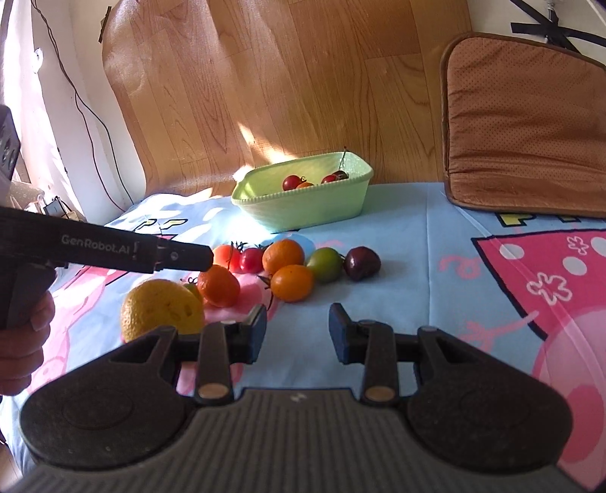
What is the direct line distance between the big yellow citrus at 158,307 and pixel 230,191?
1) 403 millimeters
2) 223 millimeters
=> 1) 403 millimeters
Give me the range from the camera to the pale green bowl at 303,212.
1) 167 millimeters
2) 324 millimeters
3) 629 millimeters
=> 2) 324 millimeters
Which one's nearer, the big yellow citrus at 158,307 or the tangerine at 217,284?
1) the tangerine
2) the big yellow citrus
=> 2) the big yellow citrus
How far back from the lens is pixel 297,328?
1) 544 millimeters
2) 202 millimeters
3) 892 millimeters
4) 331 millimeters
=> 2) 202 millimeters
